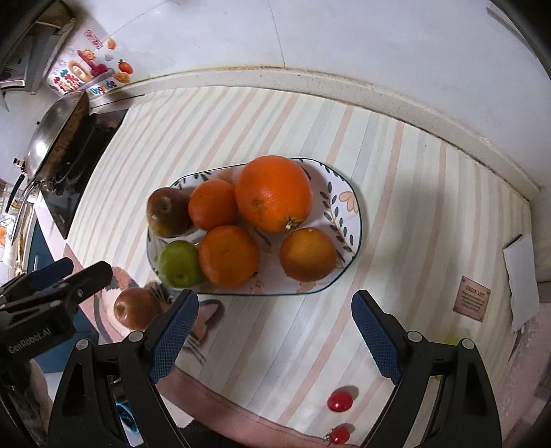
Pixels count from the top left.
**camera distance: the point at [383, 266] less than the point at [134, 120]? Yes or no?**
yes

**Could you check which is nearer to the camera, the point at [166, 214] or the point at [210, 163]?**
the point at [166, 214]

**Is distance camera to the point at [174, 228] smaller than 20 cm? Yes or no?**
no

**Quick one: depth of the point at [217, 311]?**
25.0 cm

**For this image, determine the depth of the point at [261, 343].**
23.1 cm

